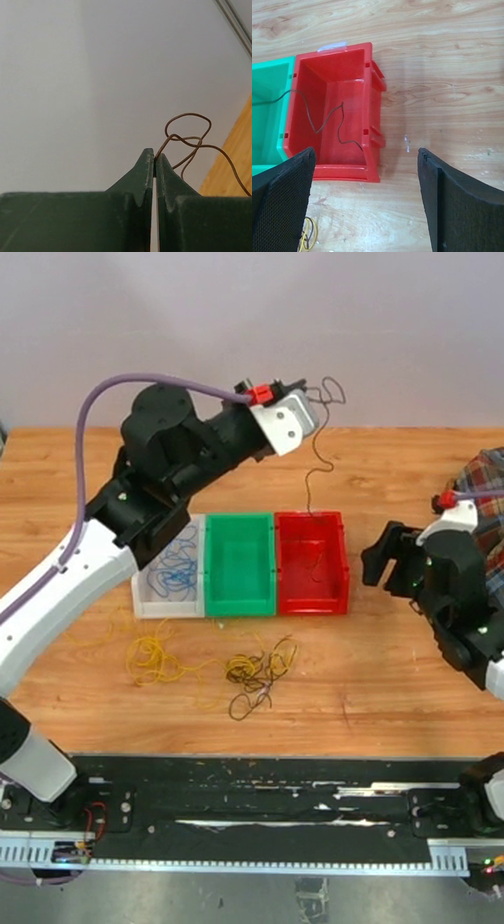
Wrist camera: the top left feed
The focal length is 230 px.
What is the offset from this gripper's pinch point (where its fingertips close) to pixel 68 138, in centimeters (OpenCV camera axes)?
(-14.4, 0.7, 37.1)

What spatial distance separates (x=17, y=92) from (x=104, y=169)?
249 mm

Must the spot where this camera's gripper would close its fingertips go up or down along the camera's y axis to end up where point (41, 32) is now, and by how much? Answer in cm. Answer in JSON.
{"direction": "up", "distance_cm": 20.9}

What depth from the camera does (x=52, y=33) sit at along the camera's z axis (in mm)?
490

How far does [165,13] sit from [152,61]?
0.13 meters

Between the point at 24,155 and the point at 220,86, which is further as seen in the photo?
the point at 220,86

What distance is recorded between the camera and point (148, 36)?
1.901 feet

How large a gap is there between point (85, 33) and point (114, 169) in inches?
12.72

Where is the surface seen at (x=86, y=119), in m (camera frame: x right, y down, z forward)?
(-0.087, -0.016, 0.533)

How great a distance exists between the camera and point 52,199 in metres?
0.04

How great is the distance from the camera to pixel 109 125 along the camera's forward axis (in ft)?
1.82

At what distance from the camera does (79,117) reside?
527 mm

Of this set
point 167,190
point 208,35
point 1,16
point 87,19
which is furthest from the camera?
point 208,35

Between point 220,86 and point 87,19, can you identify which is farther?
point 220,86

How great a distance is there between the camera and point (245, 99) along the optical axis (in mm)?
749

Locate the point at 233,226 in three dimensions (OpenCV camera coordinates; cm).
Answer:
(1.5, 1.4, 3.0)

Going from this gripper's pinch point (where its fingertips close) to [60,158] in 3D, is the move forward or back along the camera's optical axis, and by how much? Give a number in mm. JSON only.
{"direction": "forward", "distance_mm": 368}

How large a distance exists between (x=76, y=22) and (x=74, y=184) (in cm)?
35.5

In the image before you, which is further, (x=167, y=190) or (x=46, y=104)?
(x=46, y=104)

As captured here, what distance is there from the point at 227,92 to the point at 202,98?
111 millimetres

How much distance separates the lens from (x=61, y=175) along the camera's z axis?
0.52m

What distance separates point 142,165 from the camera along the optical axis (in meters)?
0.12

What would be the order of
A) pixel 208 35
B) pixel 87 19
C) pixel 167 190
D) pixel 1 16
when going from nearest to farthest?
1. pixel 167 190
2. pixel 1 16
3. pixel 87 19
4. pixel 208 35

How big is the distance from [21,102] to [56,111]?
0.213ft

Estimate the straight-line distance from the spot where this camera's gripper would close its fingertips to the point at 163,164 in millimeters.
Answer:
31

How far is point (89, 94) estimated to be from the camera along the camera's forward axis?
0.53m

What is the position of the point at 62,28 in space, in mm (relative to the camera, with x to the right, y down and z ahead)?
(-132, -204, 498)
